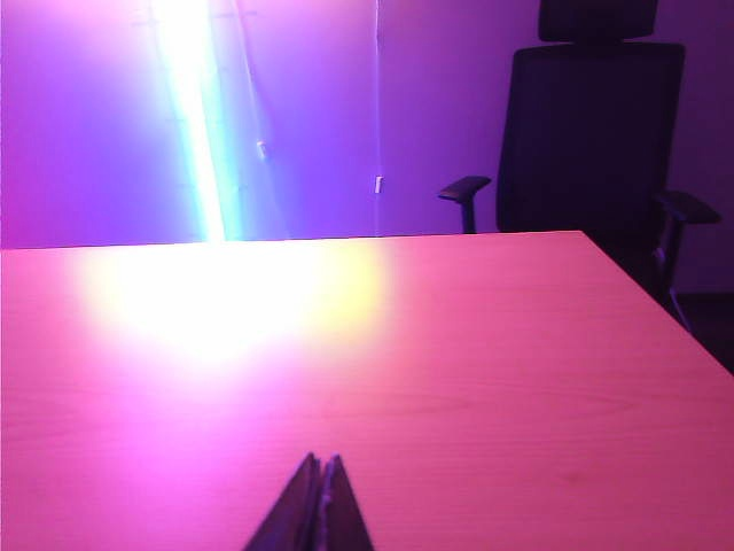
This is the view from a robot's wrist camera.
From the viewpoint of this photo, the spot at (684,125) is 70 inches away.
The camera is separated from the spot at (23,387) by 17 inches.
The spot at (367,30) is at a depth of 66 inches.
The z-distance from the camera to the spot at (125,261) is 27 inches.
